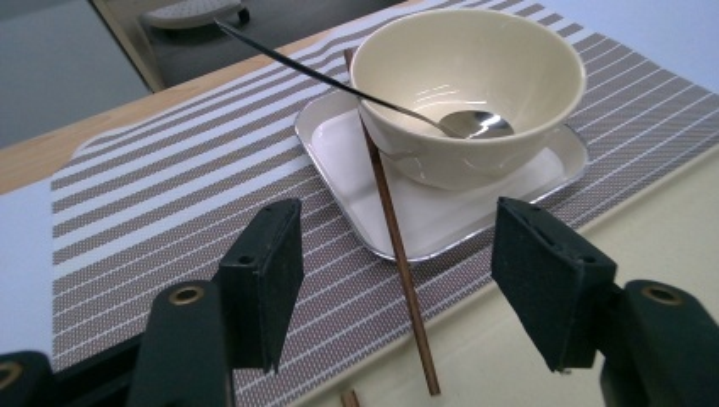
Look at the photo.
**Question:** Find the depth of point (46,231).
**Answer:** 10 in

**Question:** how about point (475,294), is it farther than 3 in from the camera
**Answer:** Yes

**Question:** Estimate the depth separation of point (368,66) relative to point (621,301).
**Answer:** 6 in

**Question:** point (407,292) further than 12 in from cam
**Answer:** No

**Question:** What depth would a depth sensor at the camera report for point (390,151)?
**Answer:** 8 in

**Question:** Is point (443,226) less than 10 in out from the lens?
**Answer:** Yes

